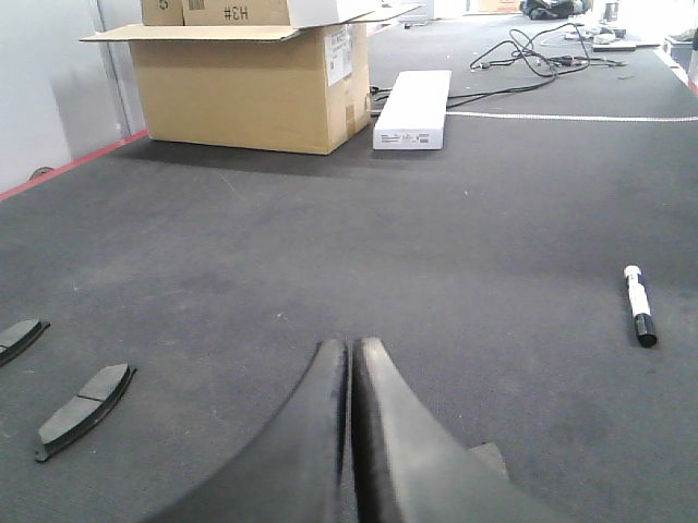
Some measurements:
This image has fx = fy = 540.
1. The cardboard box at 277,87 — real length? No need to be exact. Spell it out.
Twenty inches
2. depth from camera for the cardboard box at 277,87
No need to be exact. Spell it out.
Forty-two inches
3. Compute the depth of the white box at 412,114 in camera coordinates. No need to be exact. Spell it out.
Forty-five inches
